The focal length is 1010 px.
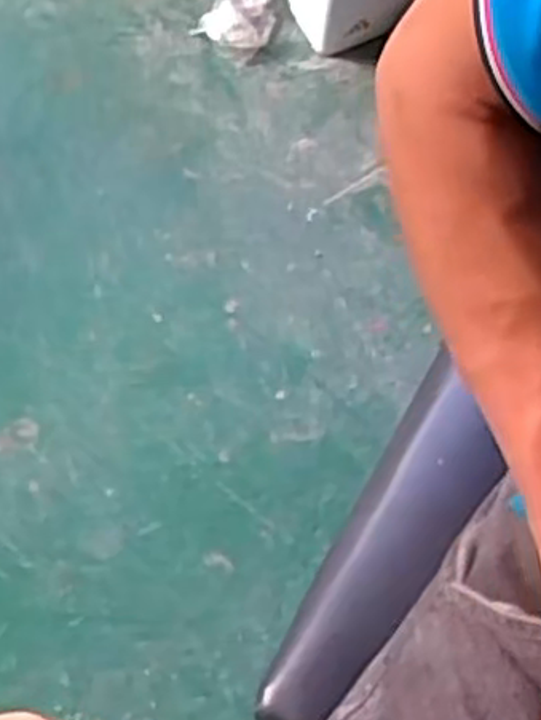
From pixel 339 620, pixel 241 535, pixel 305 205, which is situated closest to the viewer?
pixel 339 620

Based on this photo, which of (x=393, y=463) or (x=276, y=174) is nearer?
(x=393, y=463)

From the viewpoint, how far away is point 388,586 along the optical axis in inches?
23.53

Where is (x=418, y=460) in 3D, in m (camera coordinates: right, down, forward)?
(0.089, 0.059, 0.619)

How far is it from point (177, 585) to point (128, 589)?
49mm

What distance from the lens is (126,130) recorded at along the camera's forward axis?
1.216m

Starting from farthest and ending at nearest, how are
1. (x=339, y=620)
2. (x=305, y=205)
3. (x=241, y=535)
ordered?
(x=305, y=205), (x=241, y=535), (x=339, y=620)

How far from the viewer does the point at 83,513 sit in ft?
3.444

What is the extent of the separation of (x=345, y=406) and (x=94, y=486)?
0.277 m

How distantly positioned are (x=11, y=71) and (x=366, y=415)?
2.004 ft

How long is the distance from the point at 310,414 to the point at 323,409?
1.5cm

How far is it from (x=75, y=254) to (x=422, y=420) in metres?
0.646

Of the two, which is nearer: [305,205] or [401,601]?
[401,601]

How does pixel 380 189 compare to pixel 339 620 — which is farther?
pixel 380 189

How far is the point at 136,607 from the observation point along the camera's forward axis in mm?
1020

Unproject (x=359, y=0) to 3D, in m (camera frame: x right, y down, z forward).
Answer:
(0.108, -0.435, 1.192)

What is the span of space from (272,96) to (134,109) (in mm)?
172

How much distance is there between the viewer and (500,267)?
37.8 cm

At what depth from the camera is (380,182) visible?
1195 millimetres

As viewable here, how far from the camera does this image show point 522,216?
0.373 m

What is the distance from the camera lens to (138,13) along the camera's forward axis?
128.7 cm

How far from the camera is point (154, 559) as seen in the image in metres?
1.038

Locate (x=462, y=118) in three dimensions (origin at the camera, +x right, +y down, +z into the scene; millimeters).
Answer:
(70, -89, 367)
